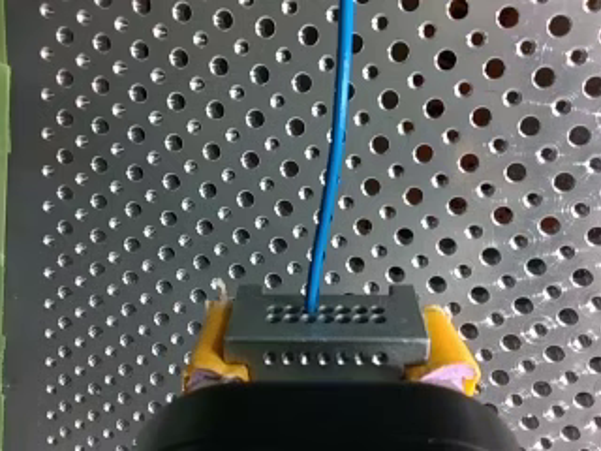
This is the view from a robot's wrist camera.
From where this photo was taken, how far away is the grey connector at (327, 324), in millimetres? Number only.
119
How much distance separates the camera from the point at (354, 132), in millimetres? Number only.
259
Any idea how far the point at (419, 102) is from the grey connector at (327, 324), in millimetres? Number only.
155
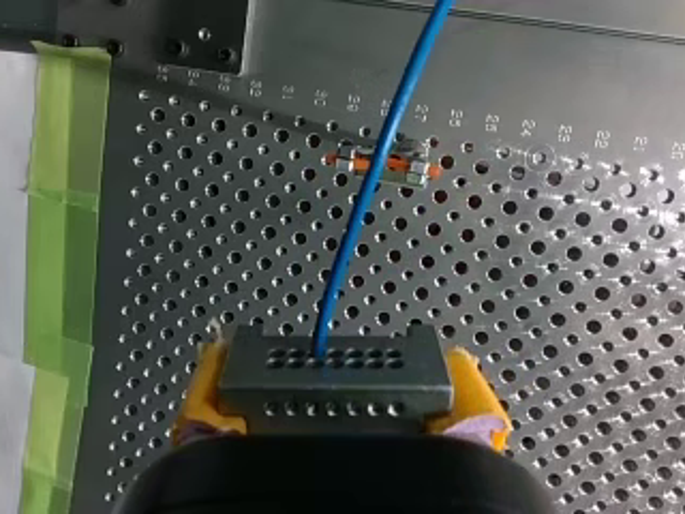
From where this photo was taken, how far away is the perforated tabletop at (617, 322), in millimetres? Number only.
378
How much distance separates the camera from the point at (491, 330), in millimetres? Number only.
391
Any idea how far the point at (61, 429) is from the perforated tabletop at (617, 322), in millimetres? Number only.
378
